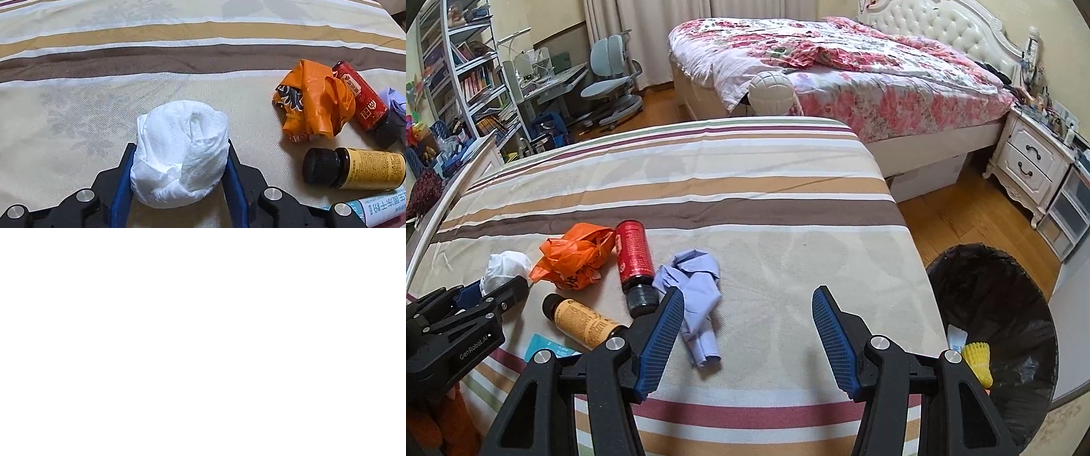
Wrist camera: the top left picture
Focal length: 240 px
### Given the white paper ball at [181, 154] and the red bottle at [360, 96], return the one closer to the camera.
Of the white paper ball at [181, 154] and the red bottle at [360, 96], the lower depth value goes to the white paper ball.

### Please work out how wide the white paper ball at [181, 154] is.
The width across the white paper ball at [181, 154] works out to 39 millimetres.

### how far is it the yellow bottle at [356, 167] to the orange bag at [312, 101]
Straight-line distance, the yellow bottle at [356, 167] to the orange bag at [312, 101]: 45 millimetres.

